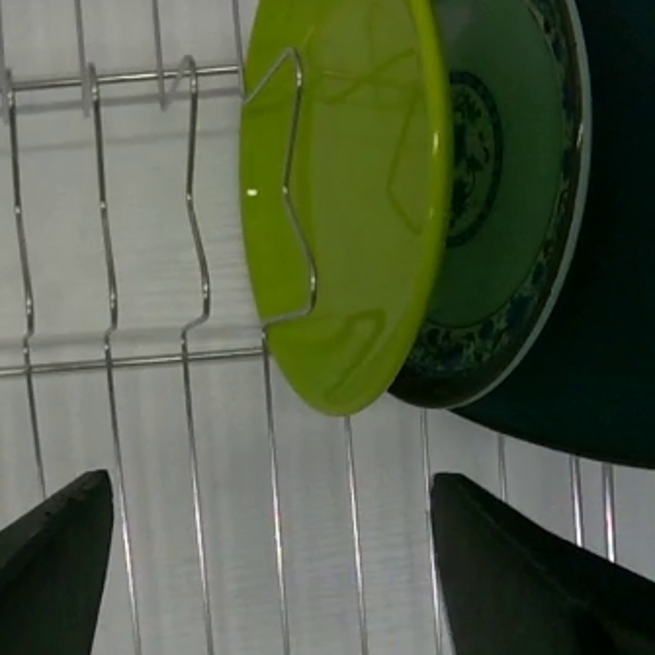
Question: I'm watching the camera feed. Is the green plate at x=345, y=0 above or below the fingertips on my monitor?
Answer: above

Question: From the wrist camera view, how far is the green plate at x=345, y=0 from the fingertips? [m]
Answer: 0.139

